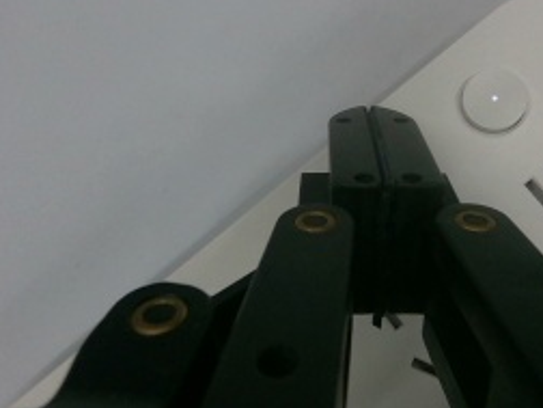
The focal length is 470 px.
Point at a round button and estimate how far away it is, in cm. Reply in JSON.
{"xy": [492, 93], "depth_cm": 10.7}
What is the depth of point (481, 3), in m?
0.144
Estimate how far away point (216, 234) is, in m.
0.147
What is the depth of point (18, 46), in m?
0.170
